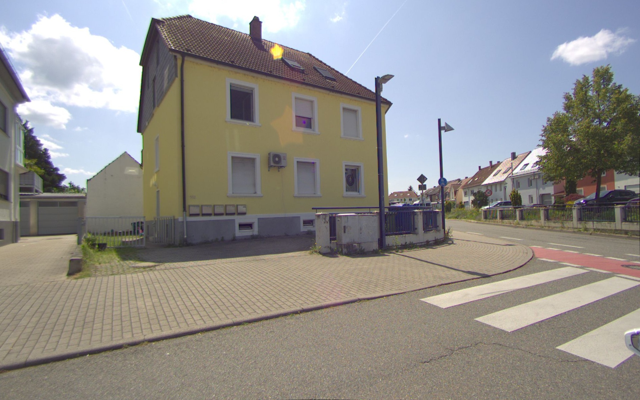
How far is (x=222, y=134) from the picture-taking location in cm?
1370

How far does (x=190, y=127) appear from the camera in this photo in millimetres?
12953

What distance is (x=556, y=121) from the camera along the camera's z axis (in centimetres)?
2041

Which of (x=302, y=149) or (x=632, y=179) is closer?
(x=302, y=149)

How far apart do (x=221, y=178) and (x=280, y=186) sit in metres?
2.80

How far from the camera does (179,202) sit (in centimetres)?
1260

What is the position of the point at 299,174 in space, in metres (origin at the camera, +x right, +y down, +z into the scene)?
(-1.13, -1.31, 16.05)

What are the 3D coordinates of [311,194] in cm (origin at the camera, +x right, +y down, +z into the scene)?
(-54, -36, 1620)

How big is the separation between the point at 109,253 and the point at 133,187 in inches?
703

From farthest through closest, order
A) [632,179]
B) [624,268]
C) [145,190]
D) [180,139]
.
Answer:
[632,179] > [145,190] > [180,139] > [624,268]

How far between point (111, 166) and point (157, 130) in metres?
12.7

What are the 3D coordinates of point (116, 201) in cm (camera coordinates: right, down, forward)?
(-1572, -9, 2504)

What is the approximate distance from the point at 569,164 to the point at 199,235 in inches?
874

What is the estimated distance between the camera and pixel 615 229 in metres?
16.7

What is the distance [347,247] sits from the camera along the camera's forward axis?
31.9 feet

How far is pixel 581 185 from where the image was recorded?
4556 cm

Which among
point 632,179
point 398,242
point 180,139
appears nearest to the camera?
point 398,242

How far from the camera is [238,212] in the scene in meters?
13.9

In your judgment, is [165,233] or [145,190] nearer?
[165,233]

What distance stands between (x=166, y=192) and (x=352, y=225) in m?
8.66

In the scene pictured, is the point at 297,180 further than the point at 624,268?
Yes

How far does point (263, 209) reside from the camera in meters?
14.7

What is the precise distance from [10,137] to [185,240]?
39.0ft
